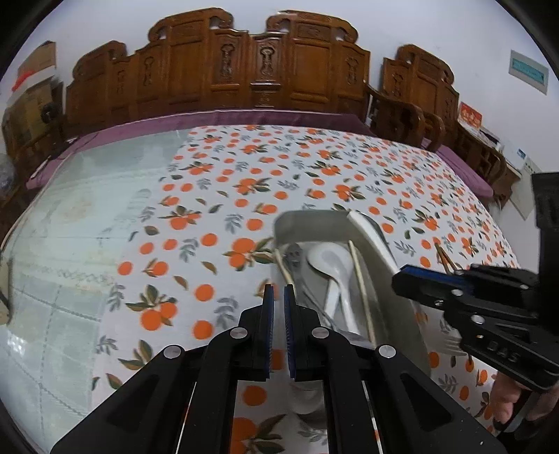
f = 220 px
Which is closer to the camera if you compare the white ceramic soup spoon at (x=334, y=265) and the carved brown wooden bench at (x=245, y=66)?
The white ceramic soup spoon.

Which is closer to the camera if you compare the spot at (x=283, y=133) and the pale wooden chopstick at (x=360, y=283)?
The pale wooden chopstick at (x=360, y=283).

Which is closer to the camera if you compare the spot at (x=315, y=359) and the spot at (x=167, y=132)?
The spot at (x=315, y=359).

